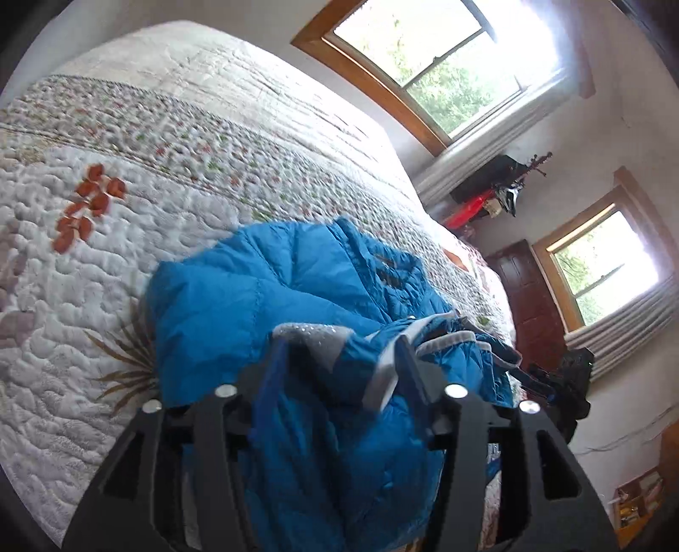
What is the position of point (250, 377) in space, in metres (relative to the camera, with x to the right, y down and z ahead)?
(-0.032, 0.034, 0.082)

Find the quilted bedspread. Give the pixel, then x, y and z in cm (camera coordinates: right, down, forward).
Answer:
[127,263], at (-16.5, -1.2, 15.1)

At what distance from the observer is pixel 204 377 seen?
0.386ft

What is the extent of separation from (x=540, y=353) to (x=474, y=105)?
7.231 ft

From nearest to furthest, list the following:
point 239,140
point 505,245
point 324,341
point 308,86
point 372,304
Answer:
1. point 324,341
2. point 372,304
3. point 239,140
4. point 308,86
5. point 505,245

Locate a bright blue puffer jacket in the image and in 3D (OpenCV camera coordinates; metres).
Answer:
[262, 293], at (-0.051, 0.009, 0.166)

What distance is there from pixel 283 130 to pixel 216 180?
0.223m

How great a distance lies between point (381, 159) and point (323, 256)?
577 millimetres

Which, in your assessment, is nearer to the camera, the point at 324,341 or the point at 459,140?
the point at 324,341

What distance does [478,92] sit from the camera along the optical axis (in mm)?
1474

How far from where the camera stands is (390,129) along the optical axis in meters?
1.678

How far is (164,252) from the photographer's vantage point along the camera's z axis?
179mm

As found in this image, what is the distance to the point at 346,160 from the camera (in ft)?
1.695

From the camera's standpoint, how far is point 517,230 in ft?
7.452

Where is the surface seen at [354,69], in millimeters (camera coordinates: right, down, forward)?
(87, -1339, 1272)

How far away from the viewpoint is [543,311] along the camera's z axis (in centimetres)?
187.1

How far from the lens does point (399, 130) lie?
5.565ft

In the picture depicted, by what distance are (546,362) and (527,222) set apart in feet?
4.654

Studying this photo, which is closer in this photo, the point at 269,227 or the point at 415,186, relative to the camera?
the point at 269,227

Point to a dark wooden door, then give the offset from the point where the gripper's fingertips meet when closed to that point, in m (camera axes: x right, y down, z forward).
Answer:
(526, 297), offset (1.777, 0.143, 1.909)
